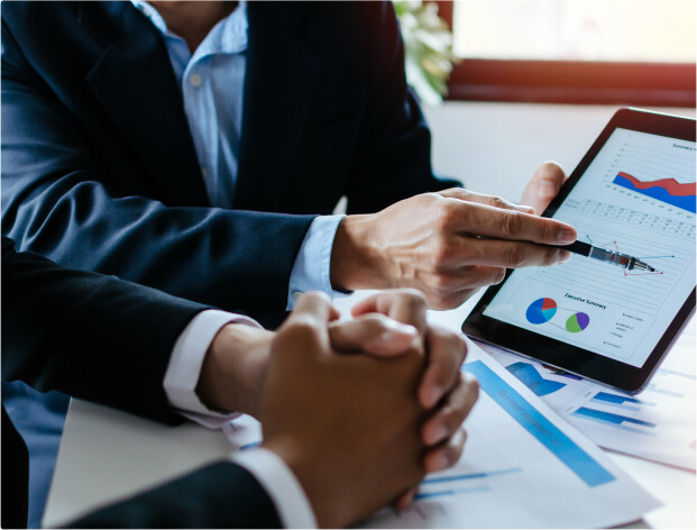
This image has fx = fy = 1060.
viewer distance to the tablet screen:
28.5 inches
